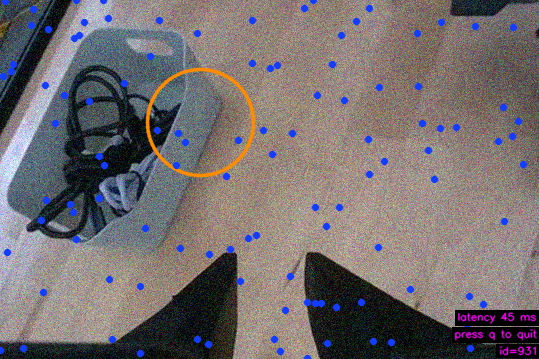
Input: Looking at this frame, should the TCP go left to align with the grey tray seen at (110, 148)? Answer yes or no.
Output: Yes
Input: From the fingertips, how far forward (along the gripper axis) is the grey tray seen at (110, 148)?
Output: Approx. 24.6 cm
